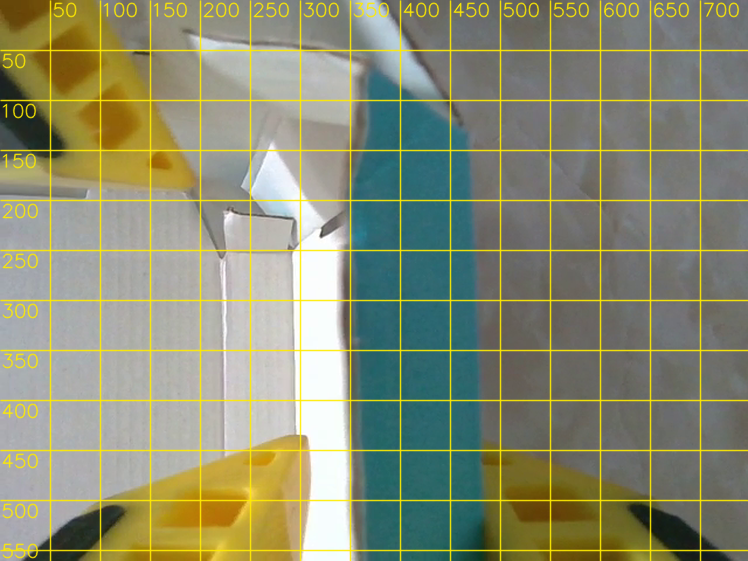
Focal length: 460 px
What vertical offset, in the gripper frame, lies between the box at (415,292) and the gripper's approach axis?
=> up by 1.8 inches
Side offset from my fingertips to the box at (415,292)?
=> right by 0.2 inches
